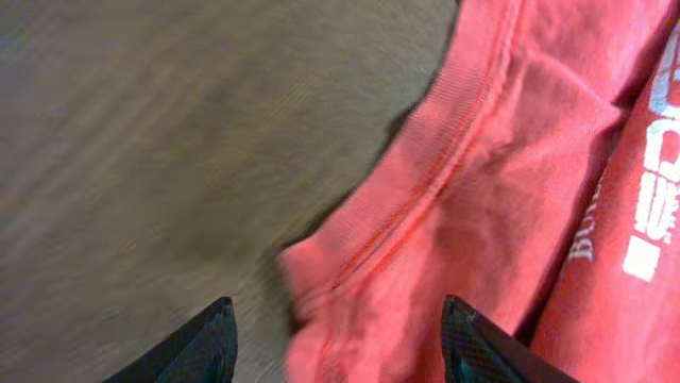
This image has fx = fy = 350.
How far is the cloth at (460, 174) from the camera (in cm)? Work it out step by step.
Real span ≈ 7.9 cm
Endpoints: (402, 132), (566, 251)
Apparent span = √((566 − 402)² + (251 − 132)²) = 203 px
Depth = focal length × real span ÷ apparent span = 350 × 7.9 ÷ 203 = 13.6 cm
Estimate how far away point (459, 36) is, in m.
0.131
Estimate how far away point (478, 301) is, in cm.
12.4
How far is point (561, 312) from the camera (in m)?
0.124
